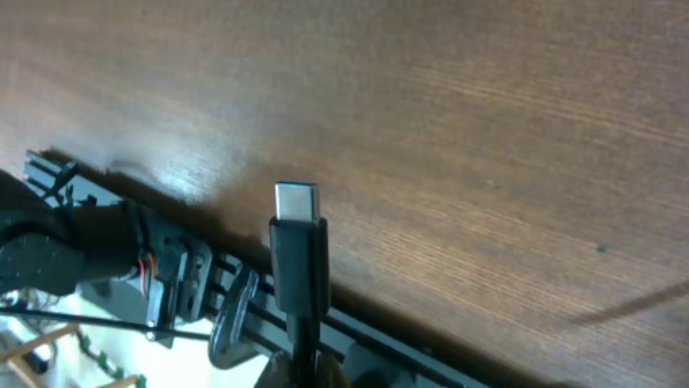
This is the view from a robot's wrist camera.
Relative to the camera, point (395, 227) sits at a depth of 290 millimeters.
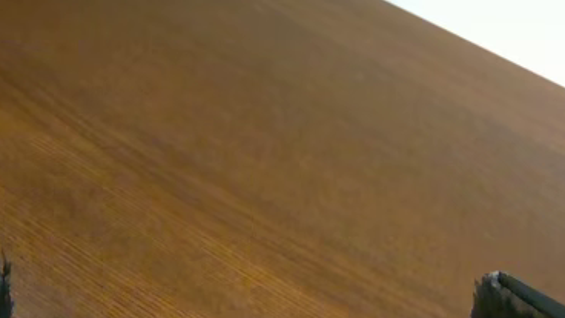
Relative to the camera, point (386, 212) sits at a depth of 347 millimeters.
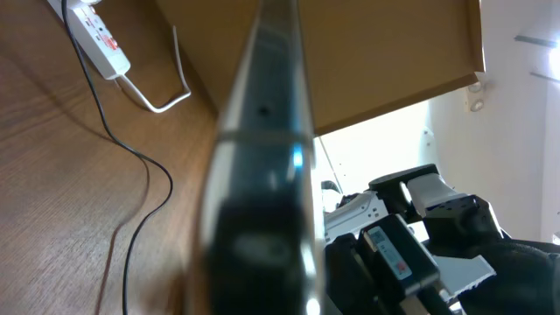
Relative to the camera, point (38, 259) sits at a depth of 270 millimeters.
